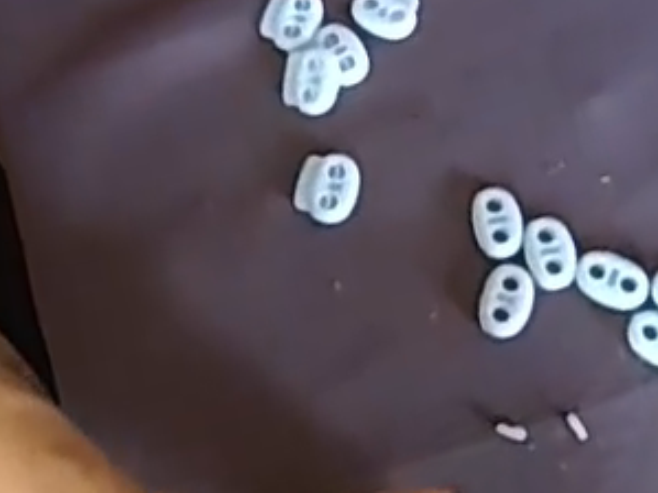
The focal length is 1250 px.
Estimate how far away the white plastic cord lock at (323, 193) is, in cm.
39.8
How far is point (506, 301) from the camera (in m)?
0.38
